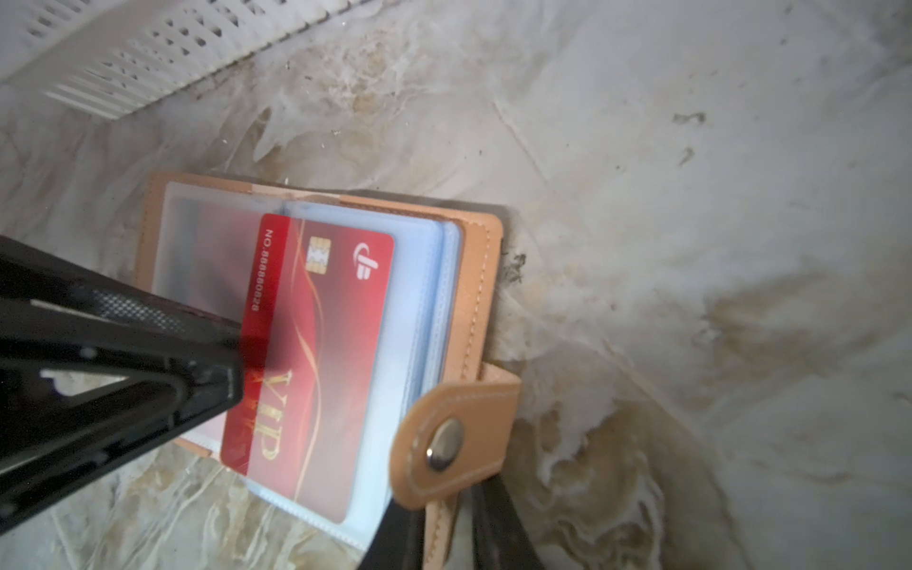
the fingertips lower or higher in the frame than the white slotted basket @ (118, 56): lower
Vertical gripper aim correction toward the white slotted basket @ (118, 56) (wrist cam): up
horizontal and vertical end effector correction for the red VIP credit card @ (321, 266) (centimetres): 4.2 to the left / 4.6 up
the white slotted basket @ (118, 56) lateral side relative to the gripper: left
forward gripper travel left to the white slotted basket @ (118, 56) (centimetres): 7.9
